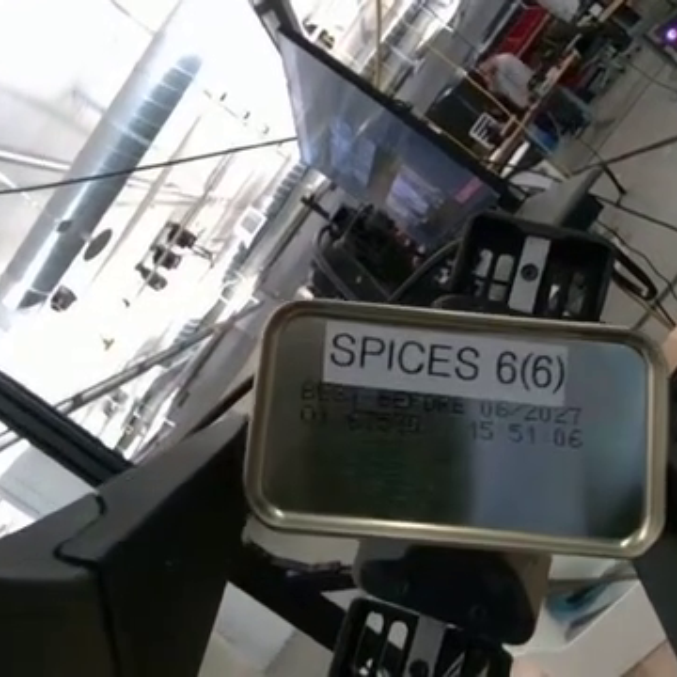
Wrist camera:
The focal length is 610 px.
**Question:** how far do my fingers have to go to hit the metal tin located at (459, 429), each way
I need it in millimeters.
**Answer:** right: 1 millimeter, up: 15 millimeters, back: 22 millimeters

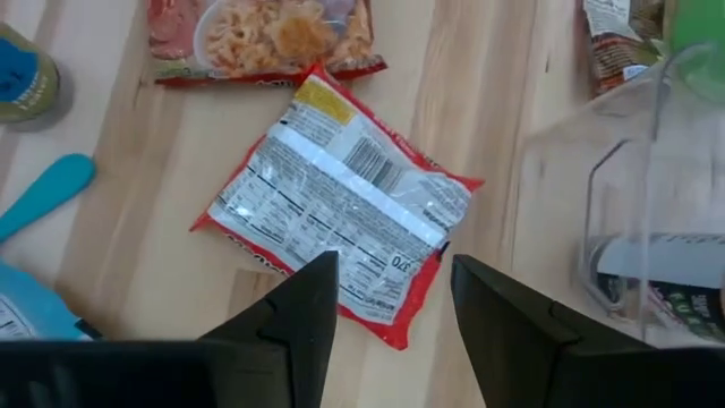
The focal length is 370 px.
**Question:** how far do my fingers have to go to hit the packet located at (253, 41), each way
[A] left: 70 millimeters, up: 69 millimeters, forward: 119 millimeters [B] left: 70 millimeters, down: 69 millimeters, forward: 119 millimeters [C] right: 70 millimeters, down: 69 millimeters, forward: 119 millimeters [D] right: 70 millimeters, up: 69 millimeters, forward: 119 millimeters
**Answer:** [A] left: 70 millimeters, up: 69 millimeters, forward: 119 millimeters

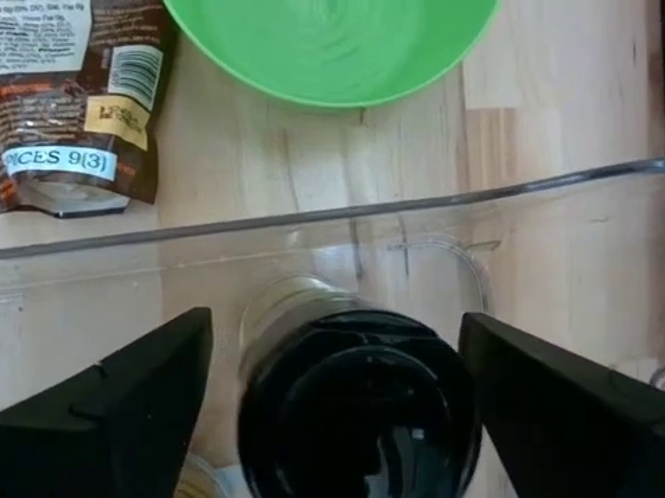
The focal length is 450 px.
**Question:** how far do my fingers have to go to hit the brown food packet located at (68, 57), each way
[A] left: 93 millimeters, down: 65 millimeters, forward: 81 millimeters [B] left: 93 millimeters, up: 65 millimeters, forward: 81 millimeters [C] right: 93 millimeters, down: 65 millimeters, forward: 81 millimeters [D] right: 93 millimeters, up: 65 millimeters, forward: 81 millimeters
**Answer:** [B] left: 93 millimeters, up: 65 millimeters, forward: 81 millimeters

